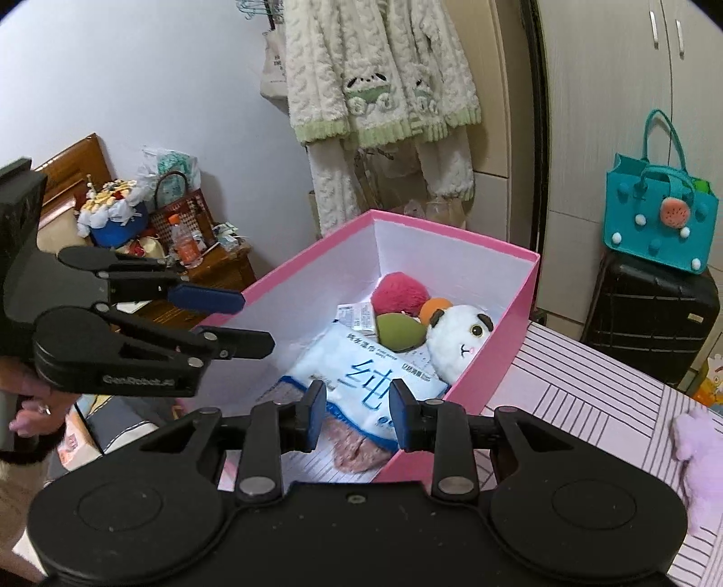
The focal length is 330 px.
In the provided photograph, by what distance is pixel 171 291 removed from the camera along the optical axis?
0.651 ft

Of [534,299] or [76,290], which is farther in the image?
[534,299]

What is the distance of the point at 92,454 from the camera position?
21.18 inches

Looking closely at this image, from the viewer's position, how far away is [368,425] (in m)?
0.248

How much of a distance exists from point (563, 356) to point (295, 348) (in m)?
0.293

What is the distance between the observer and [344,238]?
366 millimetres

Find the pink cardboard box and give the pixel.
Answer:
(511, 325)

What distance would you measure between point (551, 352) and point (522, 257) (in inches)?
4.55

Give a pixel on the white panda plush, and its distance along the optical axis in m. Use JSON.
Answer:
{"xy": [461, 339], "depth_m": 0.264}

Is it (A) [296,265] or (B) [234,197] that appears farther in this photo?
(B) [234,197]

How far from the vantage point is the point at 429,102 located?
80.0 centimetres

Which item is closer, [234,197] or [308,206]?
[234,197]

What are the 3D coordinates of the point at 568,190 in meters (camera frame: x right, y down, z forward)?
(0.601, -0.347, 0.768)

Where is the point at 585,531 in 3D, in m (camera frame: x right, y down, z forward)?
(0.037, 0.035, 0.036)

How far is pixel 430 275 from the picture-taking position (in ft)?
1.231

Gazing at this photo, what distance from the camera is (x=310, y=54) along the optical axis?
592 millimetres

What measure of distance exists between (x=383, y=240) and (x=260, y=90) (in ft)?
3.745

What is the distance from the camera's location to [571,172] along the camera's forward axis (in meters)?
0.728

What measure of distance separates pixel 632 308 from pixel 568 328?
44.3 cm
